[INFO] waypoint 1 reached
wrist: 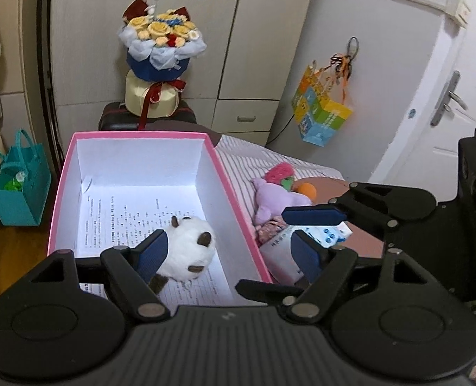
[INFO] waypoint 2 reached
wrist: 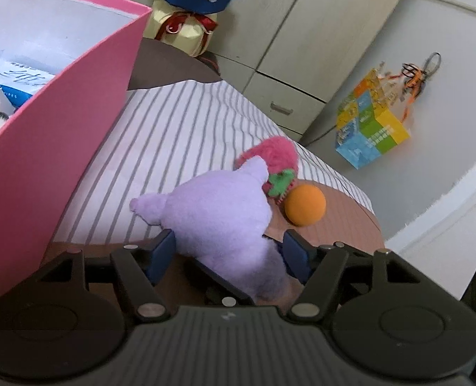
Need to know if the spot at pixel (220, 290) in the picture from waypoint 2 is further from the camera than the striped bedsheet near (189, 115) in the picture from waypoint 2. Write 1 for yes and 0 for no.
0
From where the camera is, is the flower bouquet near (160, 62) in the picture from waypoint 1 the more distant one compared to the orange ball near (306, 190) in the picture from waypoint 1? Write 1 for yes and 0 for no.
1
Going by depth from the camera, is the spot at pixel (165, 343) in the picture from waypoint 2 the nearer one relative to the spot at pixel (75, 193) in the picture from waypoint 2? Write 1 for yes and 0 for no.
1
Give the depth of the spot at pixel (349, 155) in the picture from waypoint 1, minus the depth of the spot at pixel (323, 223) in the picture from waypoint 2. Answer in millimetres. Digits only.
625
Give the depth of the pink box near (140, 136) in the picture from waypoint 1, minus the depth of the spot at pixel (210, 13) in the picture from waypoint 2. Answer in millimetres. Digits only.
-188
